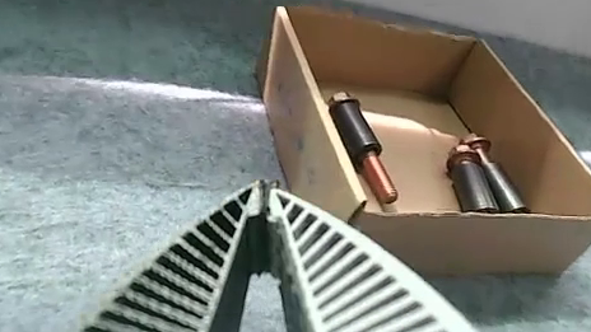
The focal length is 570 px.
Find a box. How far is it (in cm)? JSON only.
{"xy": [468, 242], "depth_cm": 26.5}
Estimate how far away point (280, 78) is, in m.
0.32
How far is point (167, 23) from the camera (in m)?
0.38
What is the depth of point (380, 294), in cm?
9.4
